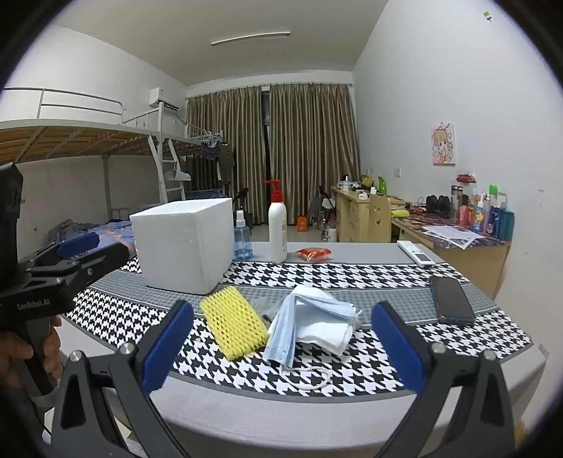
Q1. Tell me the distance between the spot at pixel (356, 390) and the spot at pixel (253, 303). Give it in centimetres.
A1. Roughly 21.1 cm.

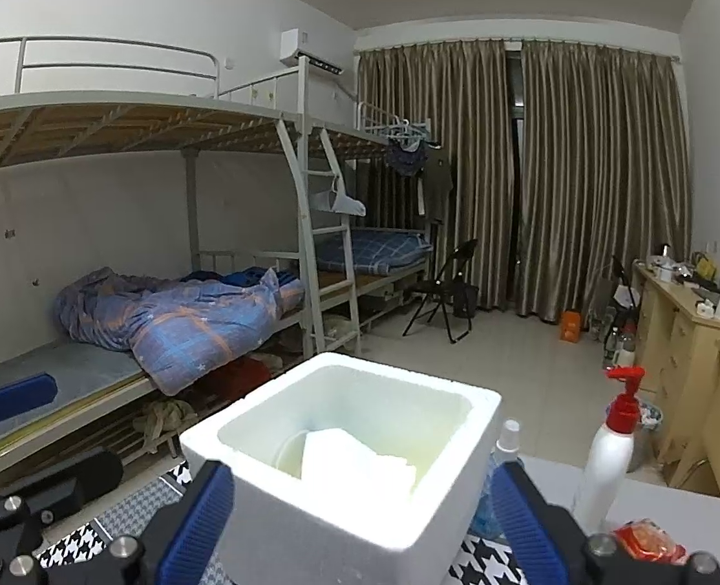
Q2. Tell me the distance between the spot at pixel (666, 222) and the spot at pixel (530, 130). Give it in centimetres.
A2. Roughly 144.5 cm.

